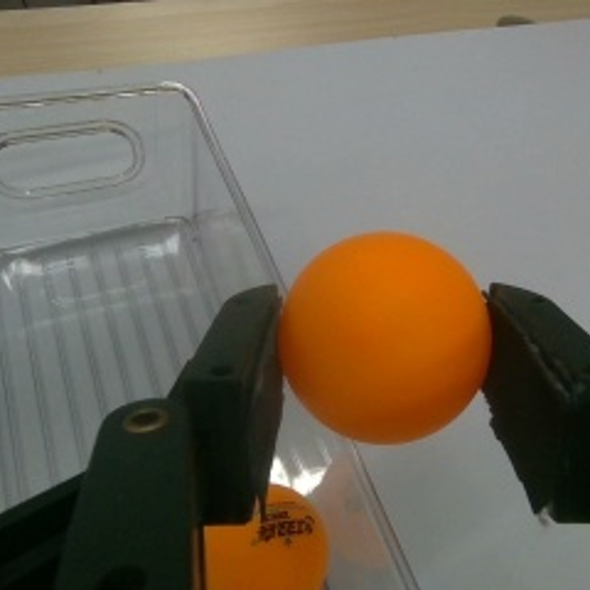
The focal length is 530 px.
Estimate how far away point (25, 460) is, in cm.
18.5
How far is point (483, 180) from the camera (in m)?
0.31
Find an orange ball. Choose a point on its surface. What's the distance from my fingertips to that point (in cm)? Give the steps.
Where the fingertips would meet: pixel (380, 325), depth: about 11.2 cm
Orange ball: pixel (384, 330), depth: about 8.0 cm
Forward = object depth - fingertip depth = 8.0 - 11.2 = -3.2 cm
Right of the fingertips: about -0.2 cm
Down from the fingertips: about -0.1 cm
Distance = sqrt(forward^2 + right^2 + down^2) = sqrt((-3.2)^2 + (-0.2)^2 + (-0.1)^2) = 3.2 cm
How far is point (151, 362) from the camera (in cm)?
21.3
